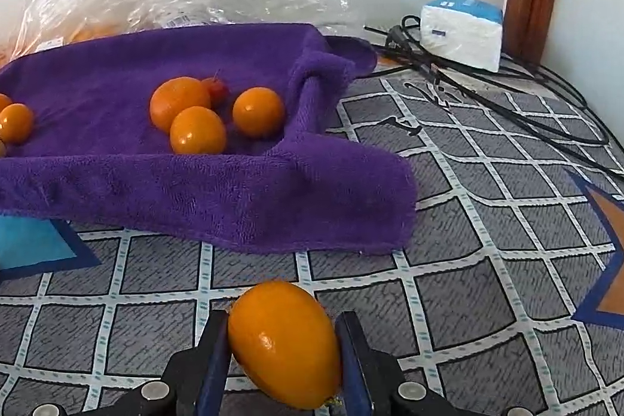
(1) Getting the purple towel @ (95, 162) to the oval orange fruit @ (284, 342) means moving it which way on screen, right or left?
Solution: Right.
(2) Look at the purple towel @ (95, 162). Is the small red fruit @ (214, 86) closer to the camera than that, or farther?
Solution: Farther.
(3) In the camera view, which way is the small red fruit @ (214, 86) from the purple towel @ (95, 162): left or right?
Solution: Right.
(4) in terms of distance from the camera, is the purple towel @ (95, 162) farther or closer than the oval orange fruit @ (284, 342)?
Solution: Farther.
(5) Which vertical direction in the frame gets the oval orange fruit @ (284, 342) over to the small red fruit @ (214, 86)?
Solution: Up.
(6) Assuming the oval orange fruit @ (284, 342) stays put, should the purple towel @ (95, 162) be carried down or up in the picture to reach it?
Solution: Down.
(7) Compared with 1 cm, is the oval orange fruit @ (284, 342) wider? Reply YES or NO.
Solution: YES.
